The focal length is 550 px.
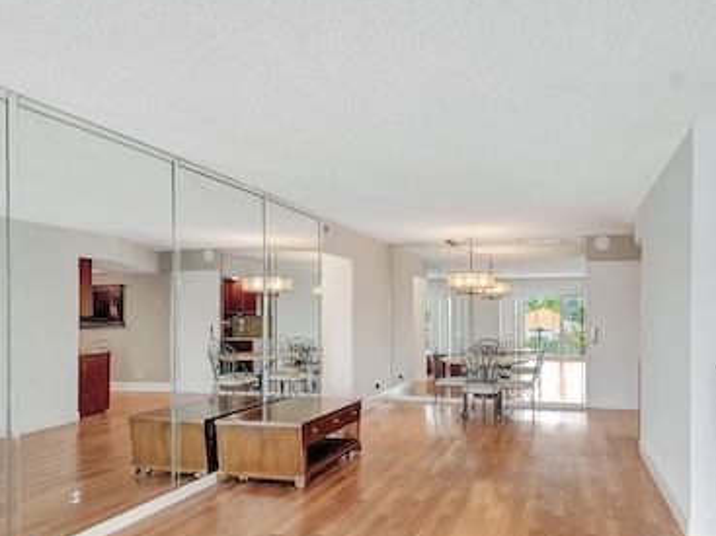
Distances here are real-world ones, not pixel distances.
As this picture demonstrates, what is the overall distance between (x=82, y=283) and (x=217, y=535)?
176 centimetres

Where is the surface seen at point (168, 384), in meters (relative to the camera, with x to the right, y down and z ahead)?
(-1.36, 0.89, 4.18)

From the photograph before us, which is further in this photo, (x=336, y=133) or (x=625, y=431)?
(x=625, y=431)

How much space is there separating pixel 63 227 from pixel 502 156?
290cm

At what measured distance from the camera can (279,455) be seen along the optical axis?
4.30 meters

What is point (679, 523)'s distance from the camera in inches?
121

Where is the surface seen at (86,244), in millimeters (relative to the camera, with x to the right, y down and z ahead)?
(-1659, -116, 3741)

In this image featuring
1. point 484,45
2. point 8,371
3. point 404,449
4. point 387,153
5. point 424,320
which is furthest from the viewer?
point 424,320

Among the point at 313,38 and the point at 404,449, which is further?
the point at 404,449

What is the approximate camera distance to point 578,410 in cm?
736

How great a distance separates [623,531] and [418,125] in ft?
9.29

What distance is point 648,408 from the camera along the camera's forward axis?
4594 mm

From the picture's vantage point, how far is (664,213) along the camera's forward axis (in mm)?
4021

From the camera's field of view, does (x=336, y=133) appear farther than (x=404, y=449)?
No

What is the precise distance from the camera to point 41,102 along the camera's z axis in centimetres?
342

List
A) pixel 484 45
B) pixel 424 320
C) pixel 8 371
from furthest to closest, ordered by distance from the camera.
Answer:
1. pixel 424 320
2. pixel 8 371
3. pixel 484 45

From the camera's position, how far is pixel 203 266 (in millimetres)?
4620

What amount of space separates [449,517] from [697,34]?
3015 millimetres

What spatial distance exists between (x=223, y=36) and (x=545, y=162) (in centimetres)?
262

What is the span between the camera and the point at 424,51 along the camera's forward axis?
2478 millimetres

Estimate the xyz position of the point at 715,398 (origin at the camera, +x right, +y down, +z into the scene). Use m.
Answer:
(2.13, 0.77, 2.91)

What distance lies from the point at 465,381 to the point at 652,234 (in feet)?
10.9

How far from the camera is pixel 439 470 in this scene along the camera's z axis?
456 centimetres
